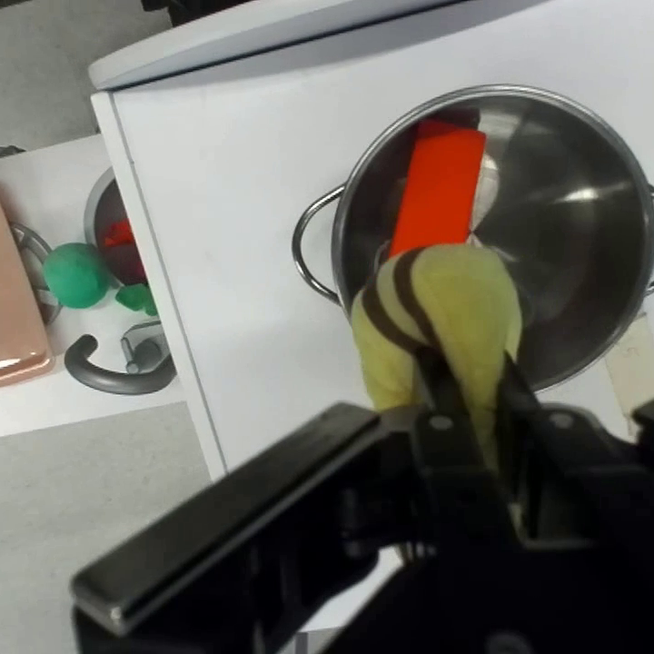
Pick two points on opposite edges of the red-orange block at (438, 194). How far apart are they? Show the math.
Real span ~ 2.9 cm
Edge pixels: (404, 186), (473, 202)
Span in the image = sqrt((473 - 404)**2 + (202 - 186)**2) = 71 px
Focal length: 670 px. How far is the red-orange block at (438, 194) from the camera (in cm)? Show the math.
Depth = focal length * real span / span in the image = 670 * 2.9 / 71 = 27.4 cm
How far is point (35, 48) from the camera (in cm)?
108.9
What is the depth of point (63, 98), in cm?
111.1
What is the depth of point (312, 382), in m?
0.340
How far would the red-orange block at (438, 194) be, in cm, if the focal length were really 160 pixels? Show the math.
Depth = focal length * real span / span in the image = 160 * 2.9 / 71 = 6.5 cm
